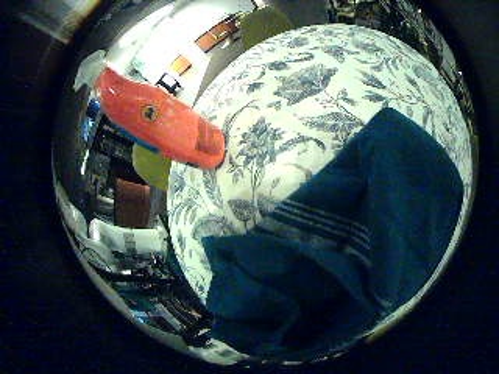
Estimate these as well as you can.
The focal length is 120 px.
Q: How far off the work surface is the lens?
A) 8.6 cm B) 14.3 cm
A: B)
